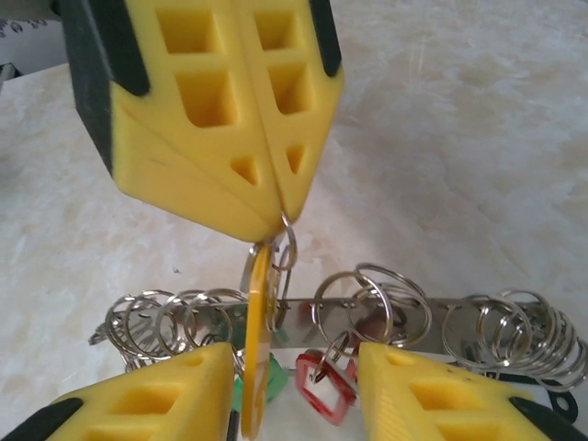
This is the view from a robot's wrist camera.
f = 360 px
(1) How much farther off is pixel (369, 148) than the yellow tag at pixel (259, 340)? In inches, please. Use a full sentence.
Solution: Pixel (369, 148) sits deeper in the scene than the yellow tag at pixel (259, 340), by 9.1 inches.
(2) How far does the table at pixel (460, 110) lie from the point of view of this shot? In inches, please. Use a full sentence.
Solution: Looking through the camera, the table at pixel (460, 110) is about 12.9 inches away.
(3) Could you estimate how far pixel (222, 429) is from the camera? In inches, please. Use a full sentence.
Solution: Seen from the camera, pixel (222, 429) lies at a depth of 3.3 inches.
(4) does the flat metal bar at pixel (433, 305) exceed 10 inches in distance from the camera
Solution: No
(5) What depth would a depth sensor at the camera report for pixel (37, 296)? In inches, please. Use a full sentence.
Solution: Pixel (37, 296) has a depth from the camera of 10.2 inches.
